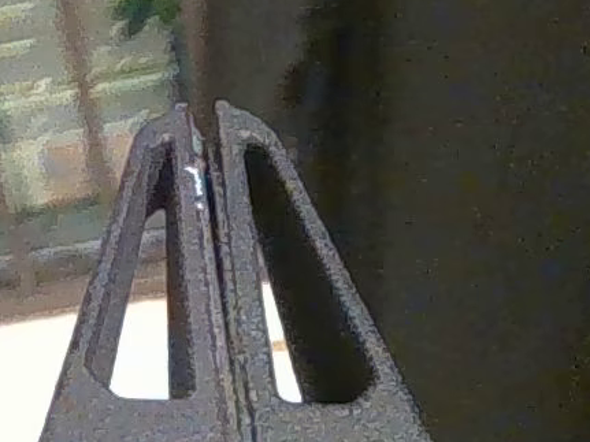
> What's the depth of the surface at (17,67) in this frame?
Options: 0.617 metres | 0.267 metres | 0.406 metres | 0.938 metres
0.938 metres
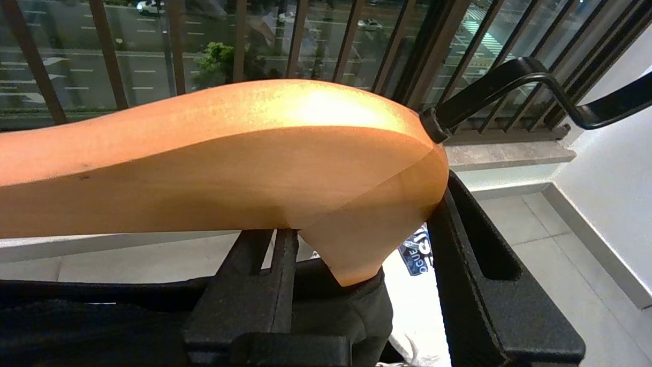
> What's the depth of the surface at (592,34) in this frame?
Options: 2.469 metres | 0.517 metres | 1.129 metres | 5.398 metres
1.129 metres
